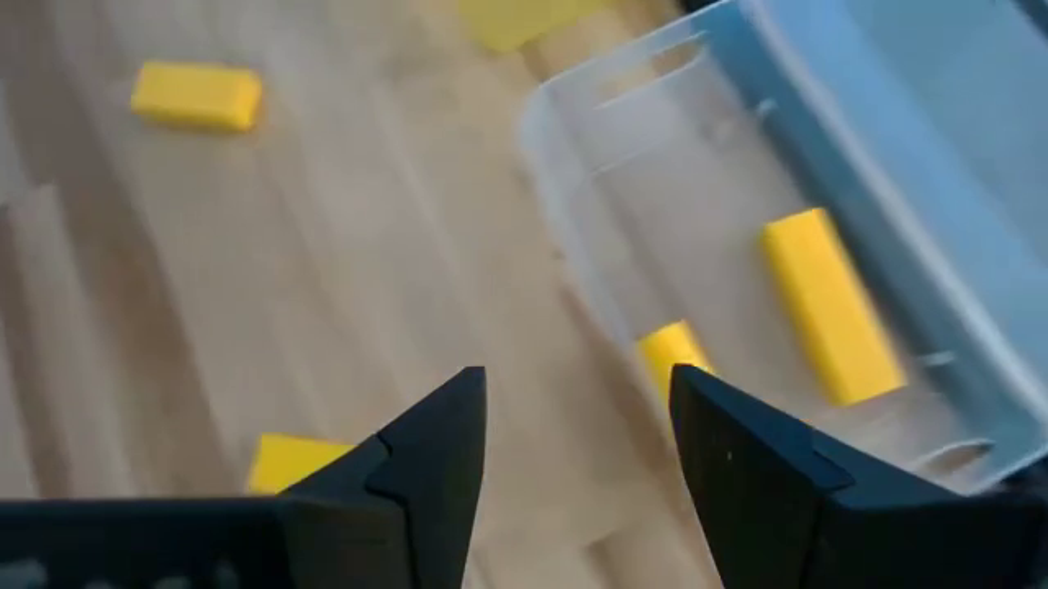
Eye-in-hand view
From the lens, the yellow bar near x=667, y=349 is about 23.0 cm away.
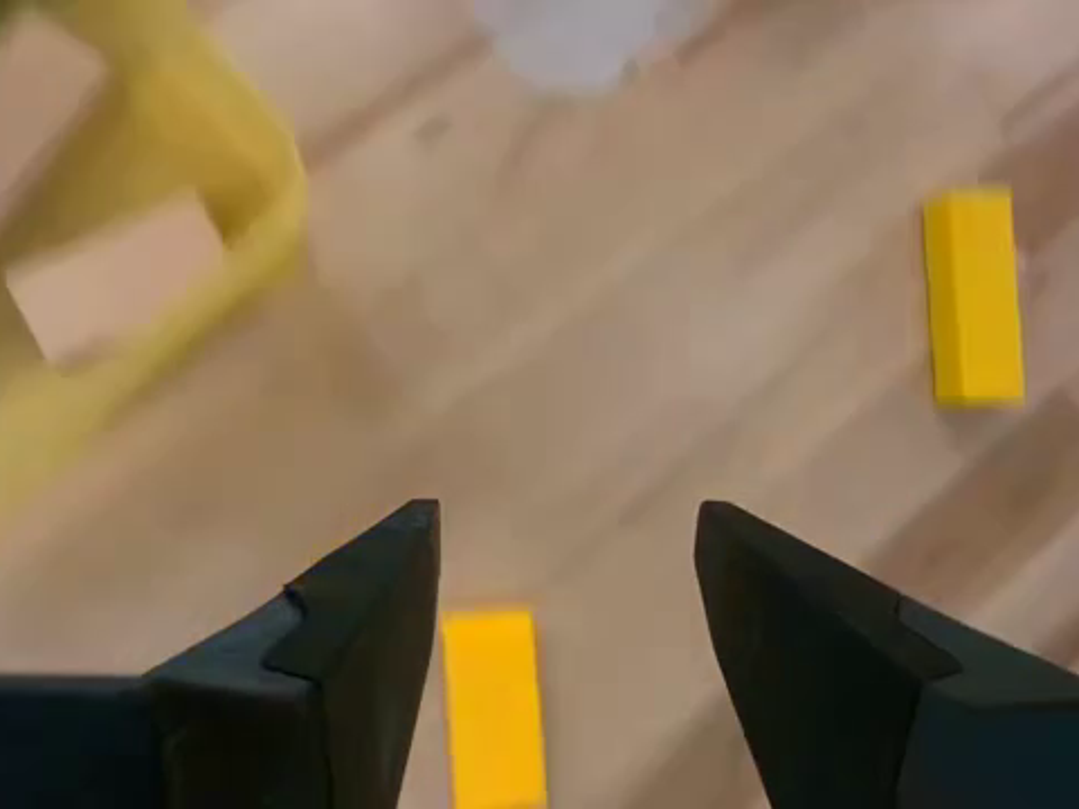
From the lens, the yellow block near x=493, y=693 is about 23.2 cm away.
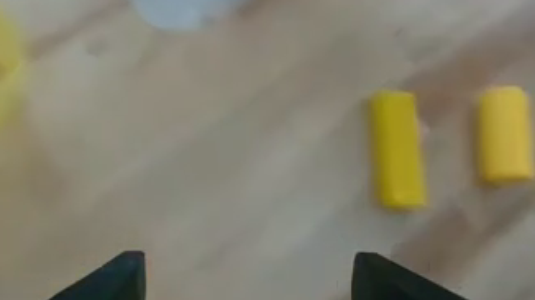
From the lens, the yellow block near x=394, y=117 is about 34.1 cm away.
